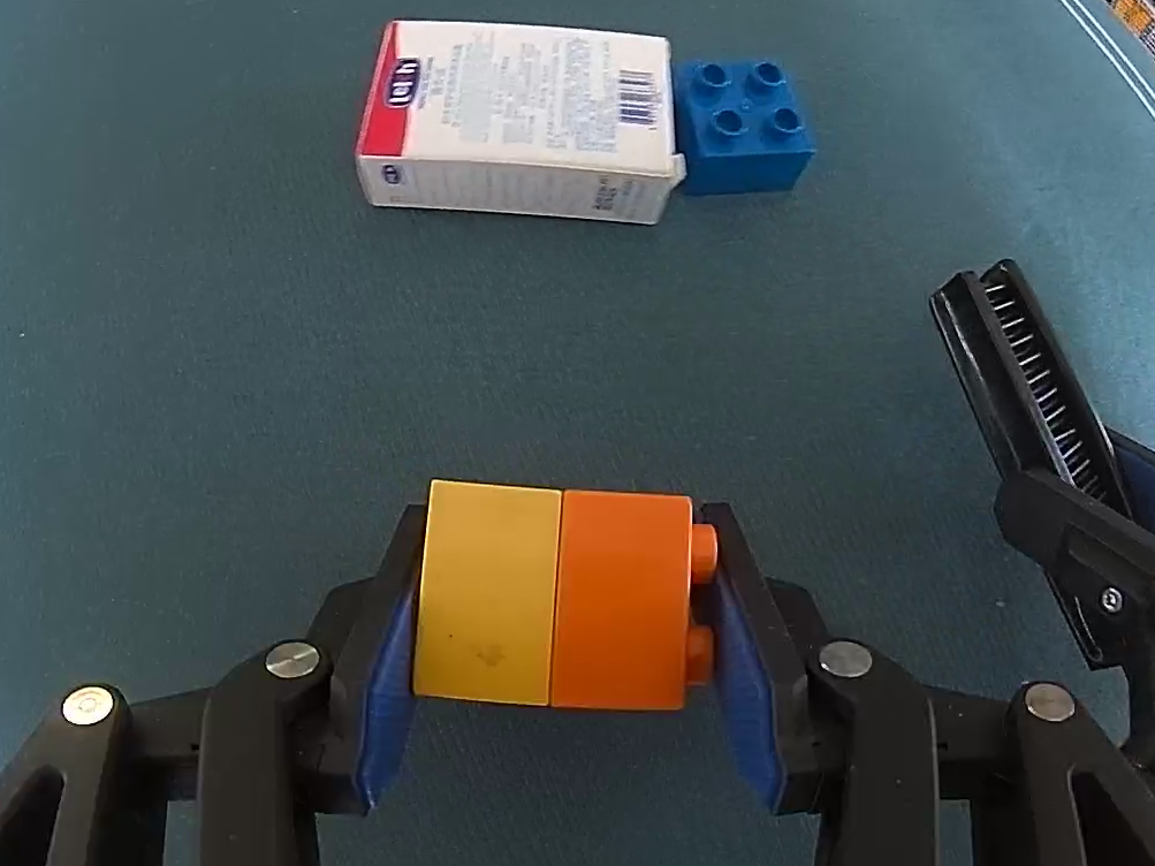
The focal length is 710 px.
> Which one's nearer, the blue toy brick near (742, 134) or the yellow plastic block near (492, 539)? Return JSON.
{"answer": "yellow plastic block"}
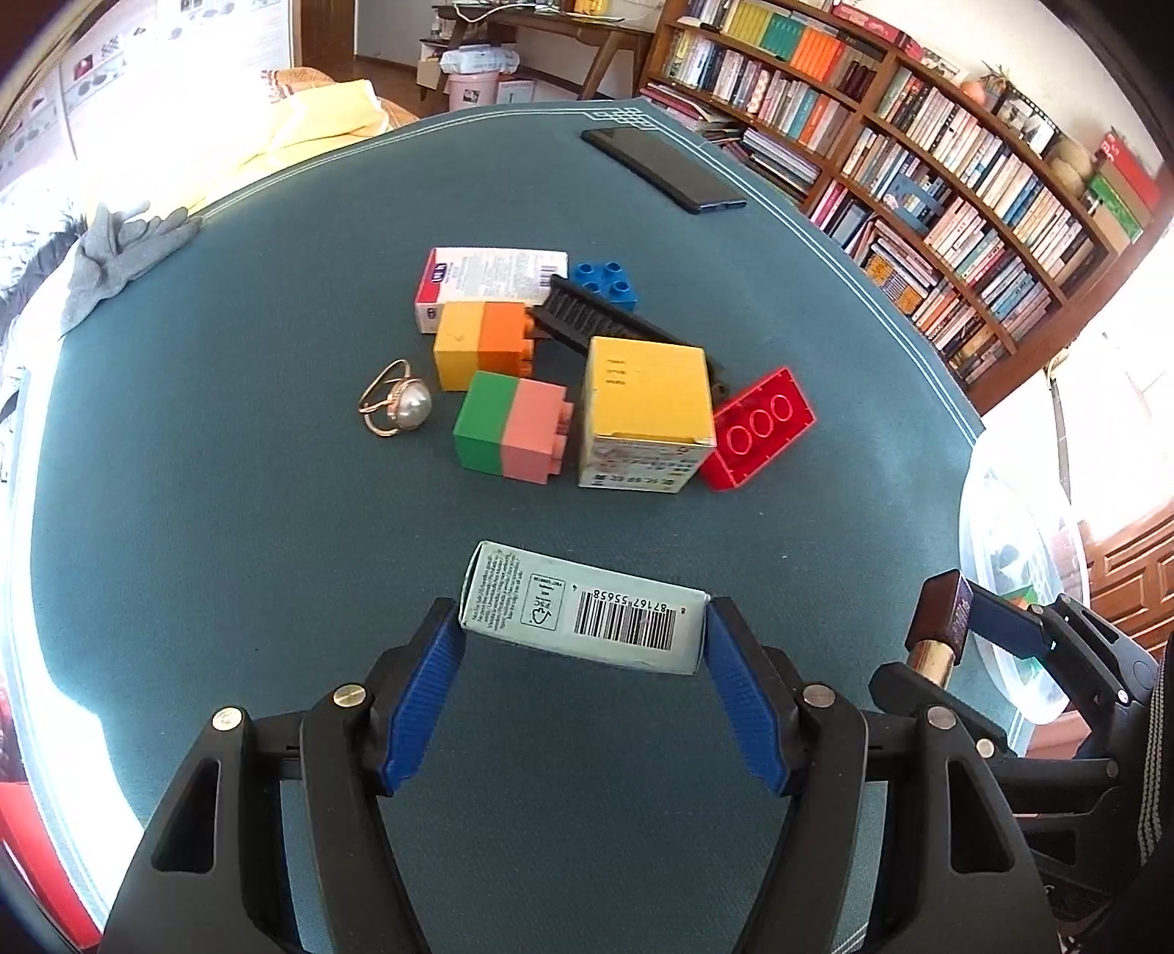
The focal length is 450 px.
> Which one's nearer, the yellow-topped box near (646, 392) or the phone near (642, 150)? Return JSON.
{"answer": "yellow-topped box"}
